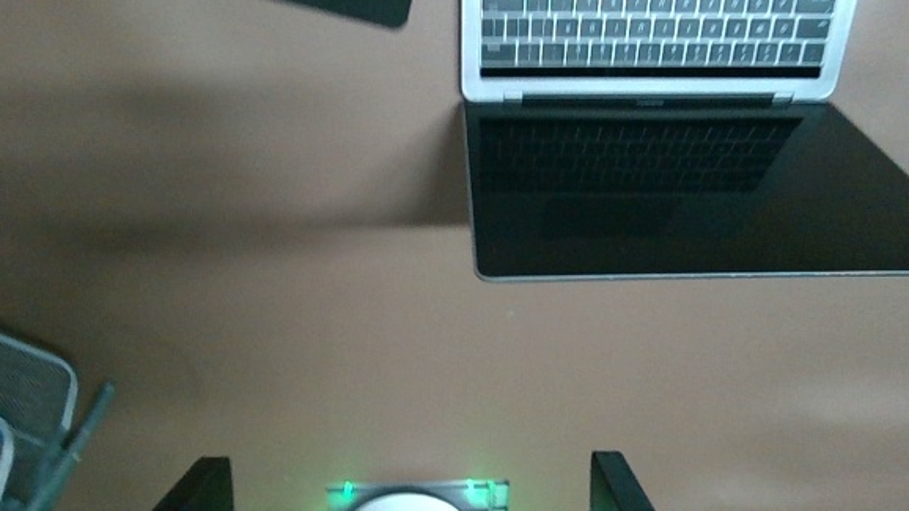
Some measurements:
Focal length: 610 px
Operator: Camera view: the laptop left or right of the gripper?
Robot: Right!
Operator: What distance along the pointing axis separates the jaws from the laptop? Round it.
Robot: 31 cm from the fingertips.
Operator: by how far is the laptop above or below the gripper axis in the wrist cam image
Round it.
Robot: Nudge it 21 cm up.
